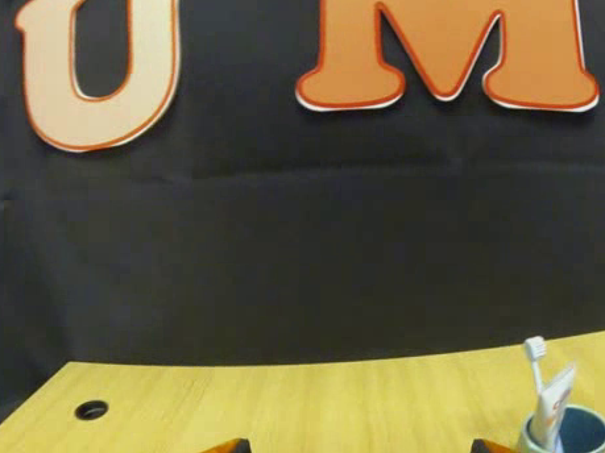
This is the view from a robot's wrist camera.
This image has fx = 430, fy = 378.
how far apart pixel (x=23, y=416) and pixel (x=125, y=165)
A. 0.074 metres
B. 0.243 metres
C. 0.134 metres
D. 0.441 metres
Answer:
D. 0.441 metres
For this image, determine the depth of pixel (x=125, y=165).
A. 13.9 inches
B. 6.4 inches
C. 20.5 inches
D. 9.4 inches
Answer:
C. 20.5 inches
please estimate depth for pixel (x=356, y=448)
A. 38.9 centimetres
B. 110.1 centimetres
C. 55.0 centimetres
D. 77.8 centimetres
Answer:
A. 38.9 centimetres
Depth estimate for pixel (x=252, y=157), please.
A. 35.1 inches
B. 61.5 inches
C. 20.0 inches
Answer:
C. 20.0 inches
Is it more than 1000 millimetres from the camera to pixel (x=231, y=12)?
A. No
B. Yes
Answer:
A. No
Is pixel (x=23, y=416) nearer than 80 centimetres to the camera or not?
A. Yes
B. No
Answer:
A. Yes
